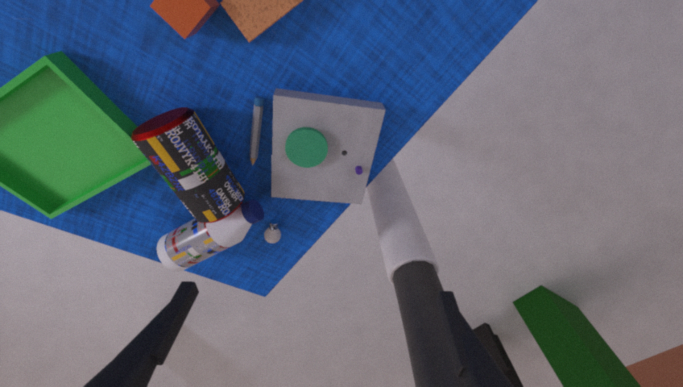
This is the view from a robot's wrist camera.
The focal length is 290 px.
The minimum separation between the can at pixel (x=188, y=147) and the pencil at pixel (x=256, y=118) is 2.5 centimetres.
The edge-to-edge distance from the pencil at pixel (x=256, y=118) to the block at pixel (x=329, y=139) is 1.2 centimetres.
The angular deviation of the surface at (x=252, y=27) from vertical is 90 deg.
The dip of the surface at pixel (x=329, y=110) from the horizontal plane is 0 deg.
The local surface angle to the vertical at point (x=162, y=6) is 90 deg.
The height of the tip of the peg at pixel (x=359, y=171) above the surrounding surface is 0.8 centimetres.
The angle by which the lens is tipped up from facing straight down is 37 deg.
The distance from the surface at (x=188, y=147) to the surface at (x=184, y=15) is 11.7 centimetres.
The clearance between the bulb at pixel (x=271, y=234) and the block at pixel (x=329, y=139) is 5.3 centimetres.
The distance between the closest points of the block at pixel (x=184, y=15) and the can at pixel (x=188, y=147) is 6.8 centimetres.
